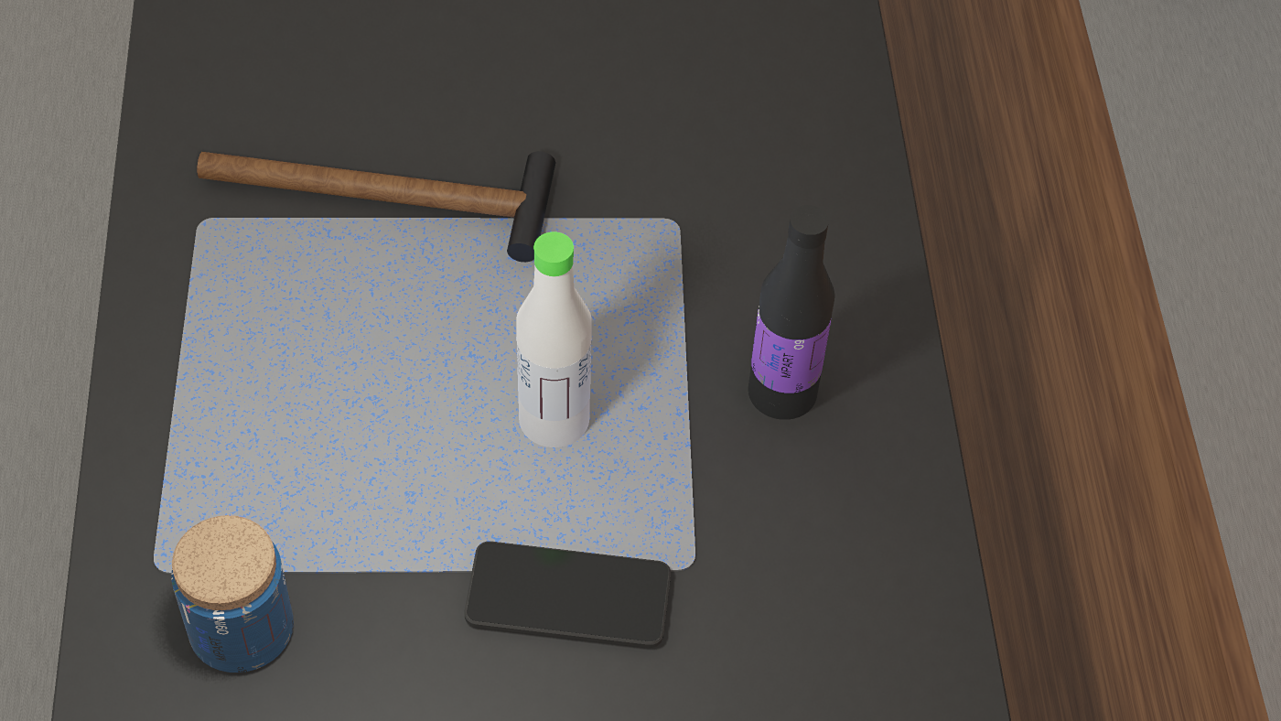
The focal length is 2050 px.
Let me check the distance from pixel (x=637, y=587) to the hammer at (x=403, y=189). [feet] about 1.5 feet
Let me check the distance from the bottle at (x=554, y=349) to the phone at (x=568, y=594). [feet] about 0.6 feet
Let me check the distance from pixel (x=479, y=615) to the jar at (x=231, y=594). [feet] about 0.7 feet
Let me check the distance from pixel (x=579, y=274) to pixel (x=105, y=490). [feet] about 1.5 feet
